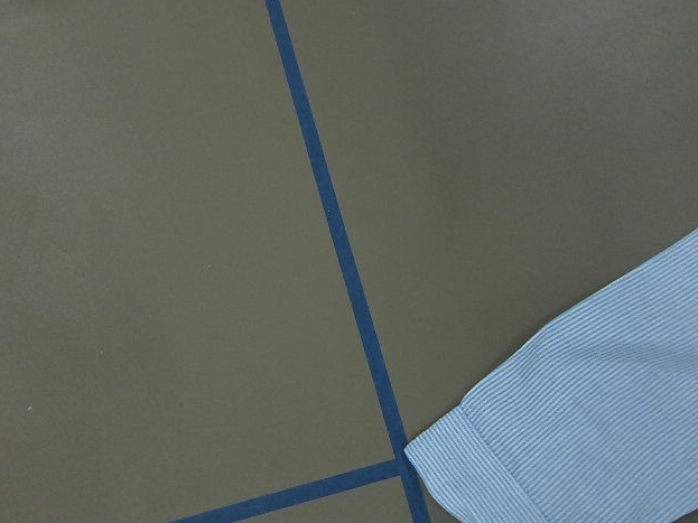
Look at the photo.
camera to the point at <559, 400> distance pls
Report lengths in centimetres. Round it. 31 centimetres.
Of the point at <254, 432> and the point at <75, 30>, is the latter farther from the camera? yes
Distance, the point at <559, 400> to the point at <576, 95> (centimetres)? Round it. I'd say 20 centimetres.
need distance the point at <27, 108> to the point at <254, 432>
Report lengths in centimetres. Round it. ~27 centimetres
